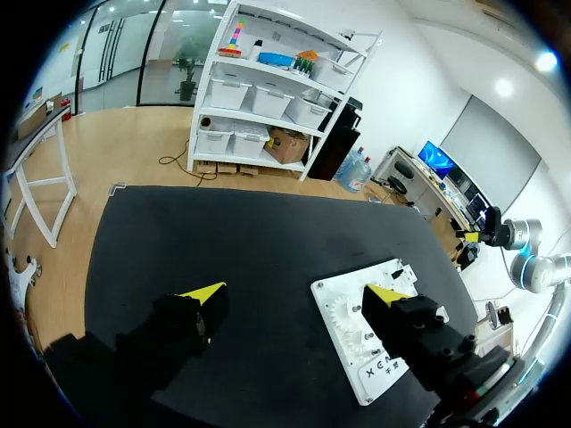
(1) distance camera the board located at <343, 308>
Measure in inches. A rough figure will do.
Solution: About 10 in from the camera.
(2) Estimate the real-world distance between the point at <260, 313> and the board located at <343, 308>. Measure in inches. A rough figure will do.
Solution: About 5 in, straight-line.
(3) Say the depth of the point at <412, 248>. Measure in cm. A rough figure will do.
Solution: 55 cm.
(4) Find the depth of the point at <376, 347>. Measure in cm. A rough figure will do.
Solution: That's 24 cm.
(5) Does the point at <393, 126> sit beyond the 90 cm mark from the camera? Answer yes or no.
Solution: Yes
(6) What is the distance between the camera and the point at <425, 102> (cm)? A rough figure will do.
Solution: About 190 cm.
